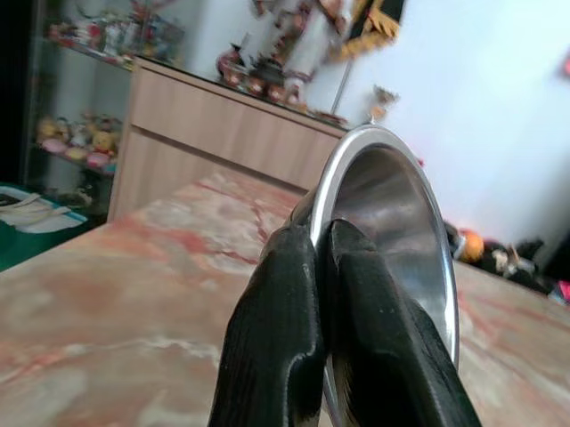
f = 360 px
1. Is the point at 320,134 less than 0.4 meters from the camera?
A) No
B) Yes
A) No
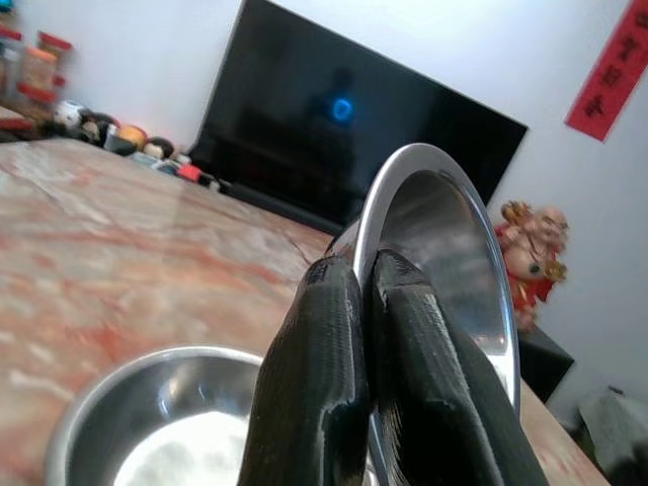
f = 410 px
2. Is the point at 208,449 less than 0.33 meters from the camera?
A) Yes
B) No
A) Yes
